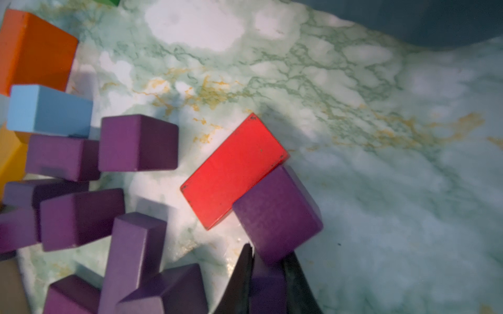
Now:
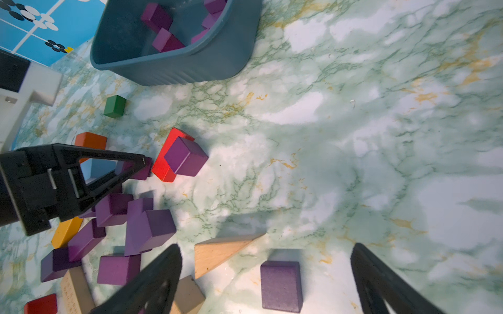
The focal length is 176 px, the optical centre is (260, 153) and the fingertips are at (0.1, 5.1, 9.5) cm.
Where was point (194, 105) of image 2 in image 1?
[301, 69]
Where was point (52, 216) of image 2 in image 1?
out of view
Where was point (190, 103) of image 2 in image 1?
[291, 58]
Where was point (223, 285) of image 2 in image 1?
out of view
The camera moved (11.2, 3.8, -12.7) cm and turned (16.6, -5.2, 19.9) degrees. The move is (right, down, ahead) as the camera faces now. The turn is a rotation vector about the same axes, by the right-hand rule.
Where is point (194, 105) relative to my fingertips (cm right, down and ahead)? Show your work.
In image 1: (301, 69)
Lens distortion: small
Corrected for the turn = (301, 69) rotated by (-16.6, 5.2, -19.9) degrees = (293, 113)
Disparity in x = 293 - 194 = 99 px
Pixels from centre = 293 - 260 = 33 px
Depth = (focal length * move right - pixels from centre * move ahead) / disparity = (176 * 11.2 - 33 * (-12.7)) / 99 = (1971.2 - (-419.1)) / 99 = 2390.3 / 99 = 24.1 cm
Right of the camera: about -9.1 cm
Down from the camera: about -6.2 cm
From the fingertips = (right, down, depth) - fingertips = (-9.1, -6.2, 24.1) - (0.1, 5.1, 9.5) = (-9.2, -11.3, 14.6) cm
Would the fingertips close on that exact spot? no
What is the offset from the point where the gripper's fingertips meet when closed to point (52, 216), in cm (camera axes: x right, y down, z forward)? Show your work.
In image 1: out of view, so can't triangulate
Estimated depth: about 17.1 cm
Right of the camera: about -20.3 cm
Down from the camera: about 5.7 cm
From the fingertips = (right, down, depth) - fingertips = (-20.3, 5.7, 17.1) - (0.1, 5.1, 9.5) = (-20.4, 0.6, 7.6) cm
Would the fingertips close on that exact spot? no
